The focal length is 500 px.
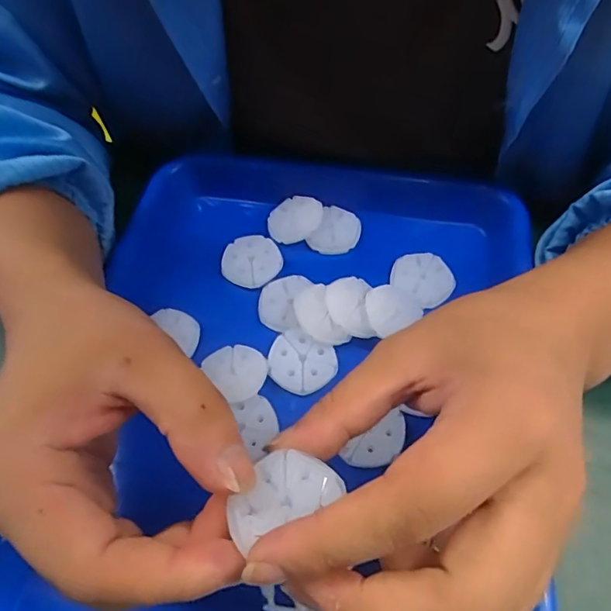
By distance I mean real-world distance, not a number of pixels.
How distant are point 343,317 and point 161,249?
0.426ft

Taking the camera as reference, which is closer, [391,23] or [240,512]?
[240,512]

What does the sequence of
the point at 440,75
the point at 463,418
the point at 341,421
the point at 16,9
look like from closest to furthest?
1. the point at 463,418
2. the point at 341,421
3. the point at 16,9
4. the point at 440,75

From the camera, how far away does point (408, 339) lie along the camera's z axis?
0.619ft

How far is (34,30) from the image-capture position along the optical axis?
0.913 feet

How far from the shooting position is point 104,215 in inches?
11.99

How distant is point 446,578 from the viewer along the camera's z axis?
0.451 ft

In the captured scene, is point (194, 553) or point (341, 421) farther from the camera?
point (341, 421)

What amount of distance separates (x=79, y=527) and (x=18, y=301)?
0.360ft

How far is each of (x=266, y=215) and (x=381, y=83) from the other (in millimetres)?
120

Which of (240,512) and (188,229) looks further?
(188,229)

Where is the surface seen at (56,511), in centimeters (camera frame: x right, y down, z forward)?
(-7.4, 6.1, 14.9)

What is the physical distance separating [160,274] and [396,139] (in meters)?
0.183

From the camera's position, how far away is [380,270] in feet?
1.154

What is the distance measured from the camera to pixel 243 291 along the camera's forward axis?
31.6 cm

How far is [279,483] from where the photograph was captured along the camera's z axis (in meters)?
0.172

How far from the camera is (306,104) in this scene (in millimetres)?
350

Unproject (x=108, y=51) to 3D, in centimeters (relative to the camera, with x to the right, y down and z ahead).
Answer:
(-11.5, -14.8, 29.2)

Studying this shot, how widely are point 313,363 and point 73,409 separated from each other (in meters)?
0.141

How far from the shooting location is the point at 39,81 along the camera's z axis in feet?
0.964

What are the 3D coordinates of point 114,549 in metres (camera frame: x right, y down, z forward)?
(-0.057, 0.073, 0.149)

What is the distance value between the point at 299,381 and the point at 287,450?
0.326 feet

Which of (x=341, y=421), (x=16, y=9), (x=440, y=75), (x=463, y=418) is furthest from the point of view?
(x=440, y=75)
